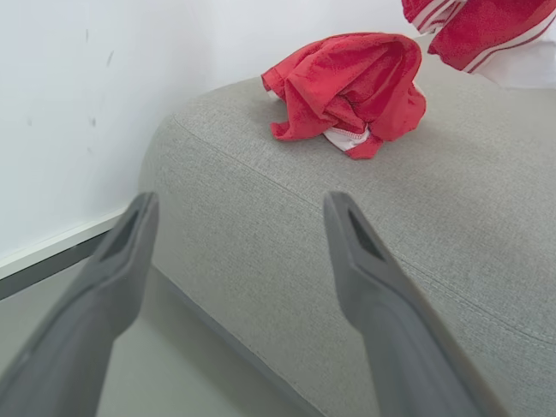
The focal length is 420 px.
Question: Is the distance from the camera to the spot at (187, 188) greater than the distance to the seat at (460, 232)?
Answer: Yes.

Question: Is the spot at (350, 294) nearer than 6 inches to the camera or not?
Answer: Yes.

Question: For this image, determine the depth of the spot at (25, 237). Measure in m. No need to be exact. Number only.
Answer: 0.58

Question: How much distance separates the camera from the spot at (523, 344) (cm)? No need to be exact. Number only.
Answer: 35

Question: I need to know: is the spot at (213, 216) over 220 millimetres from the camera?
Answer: Yes.

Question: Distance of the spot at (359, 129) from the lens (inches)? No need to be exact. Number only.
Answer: 18

